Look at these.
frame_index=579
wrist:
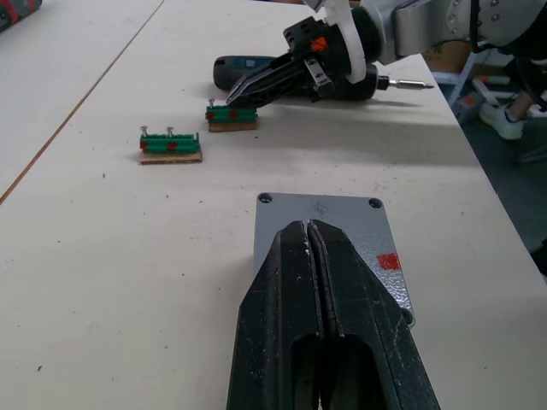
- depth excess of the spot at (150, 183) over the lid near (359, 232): 3.4 inches
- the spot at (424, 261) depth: 9.1 inches
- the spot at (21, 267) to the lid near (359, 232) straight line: 8.0 inches
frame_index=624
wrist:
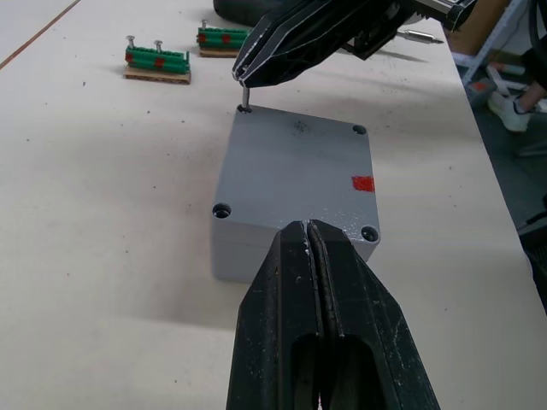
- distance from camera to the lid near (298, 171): 6.1 inches
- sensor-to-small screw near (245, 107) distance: 6.8 inches
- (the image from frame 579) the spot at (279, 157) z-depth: 11.6 inches
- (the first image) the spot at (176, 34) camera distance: 17.9 inches
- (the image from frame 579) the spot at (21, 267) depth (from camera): 8.0 inches
